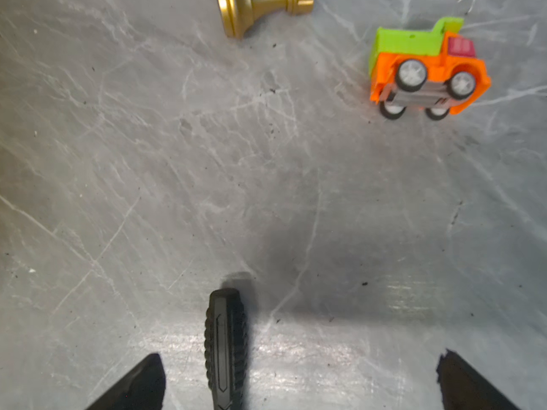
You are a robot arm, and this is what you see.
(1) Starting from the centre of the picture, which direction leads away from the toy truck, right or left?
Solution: left
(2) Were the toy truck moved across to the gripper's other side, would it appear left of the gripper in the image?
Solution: yes
